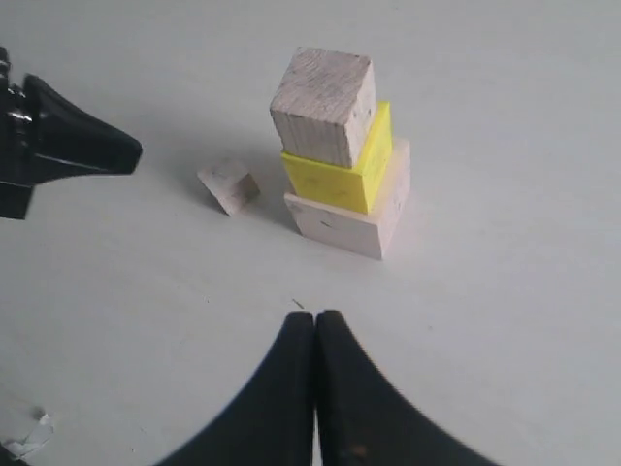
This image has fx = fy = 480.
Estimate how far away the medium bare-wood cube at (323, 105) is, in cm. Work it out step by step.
True size ≈ 6.7 cm
Edge pixels: (311, 158), (336, 51)
Apparent size = √((336 - 311)² + (158 - 51)²) = 110 px
Depth = focal length × true size / apparent size = 480 × 6.7 / 110 = 29.2 cm
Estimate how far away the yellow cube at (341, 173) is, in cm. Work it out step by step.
True size ≈ 8.1 cm
Edge pixels: (299, 196), (392, 147)
Apparent size = √((392 - 299)² + (196 - 147)²) = 105 px
Depth = focal length × true size / apparent size = 480 × 8.1 / 105 = 37.0 cm
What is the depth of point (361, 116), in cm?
29.3
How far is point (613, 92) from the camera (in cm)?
45.4
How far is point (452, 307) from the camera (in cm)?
40.0
